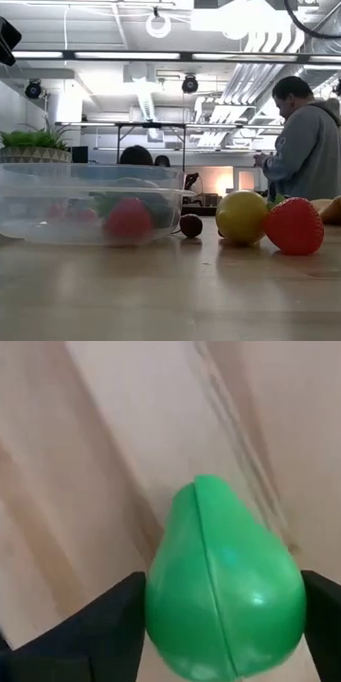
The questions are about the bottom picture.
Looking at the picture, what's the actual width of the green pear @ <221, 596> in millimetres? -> 47 mm
